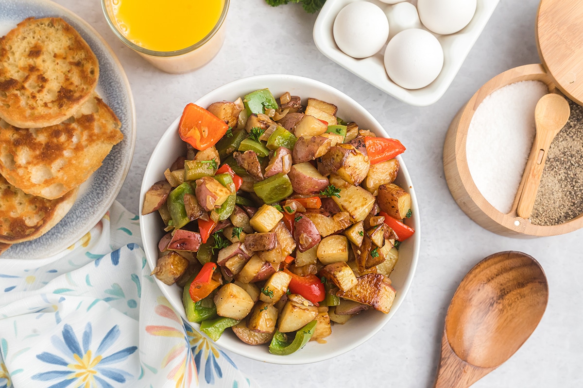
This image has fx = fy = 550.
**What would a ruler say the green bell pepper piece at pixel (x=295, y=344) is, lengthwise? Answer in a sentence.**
It's 36 mm long.

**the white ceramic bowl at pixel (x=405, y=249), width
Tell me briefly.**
Close to 212 mm.

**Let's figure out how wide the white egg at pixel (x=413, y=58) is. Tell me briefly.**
Somewhere near 48 mm.

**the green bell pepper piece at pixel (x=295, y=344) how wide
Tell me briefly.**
Best guess: 19 mm.

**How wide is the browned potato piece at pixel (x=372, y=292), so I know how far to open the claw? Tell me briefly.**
23 mm

